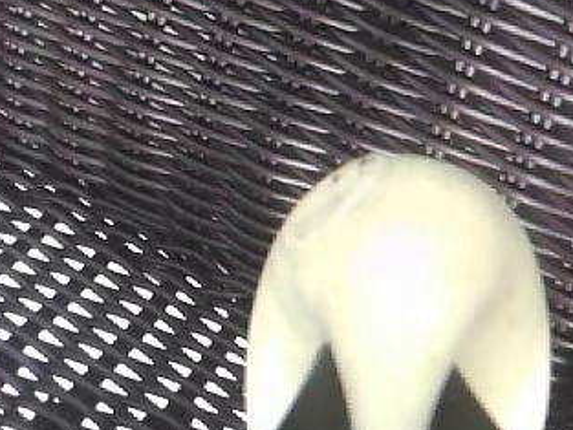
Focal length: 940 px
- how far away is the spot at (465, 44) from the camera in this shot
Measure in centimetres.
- 21.5 centimetres.
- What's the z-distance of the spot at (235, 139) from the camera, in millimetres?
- 244 millimetres.
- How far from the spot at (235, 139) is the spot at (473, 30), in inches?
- 2.7 inches.
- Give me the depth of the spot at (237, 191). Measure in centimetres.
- 24.9 centimetres.
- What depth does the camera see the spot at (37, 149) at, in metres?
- 0.271 metres.
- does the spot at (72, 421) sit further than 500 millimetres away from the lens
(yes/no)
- No.
